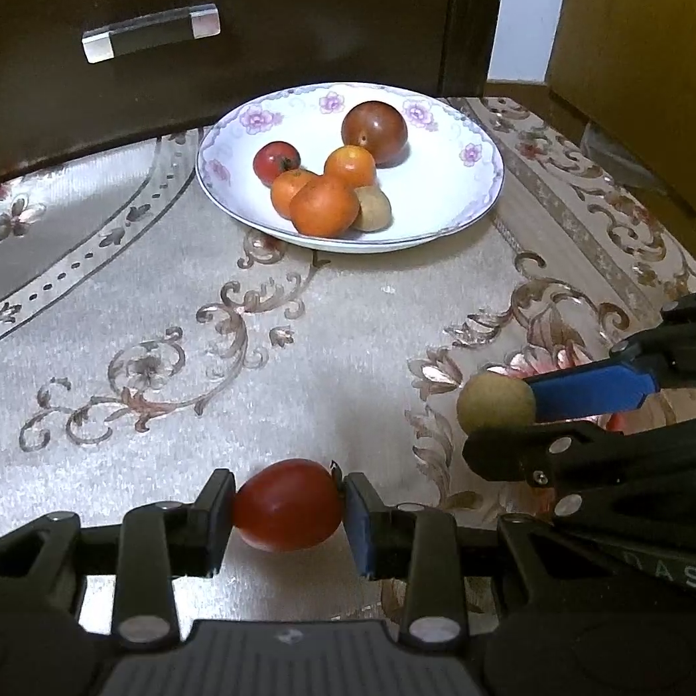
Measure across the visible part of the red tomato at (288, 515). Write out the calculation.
Physical span ≈ 2.8 cm
Opposite edges: (288, 459), (288, 552)
Span in the image = 552 - 459 = 93 px
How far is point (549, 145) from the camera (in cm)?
32.1
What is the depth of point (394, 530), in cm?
10.5
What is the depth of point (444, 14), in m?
0.294
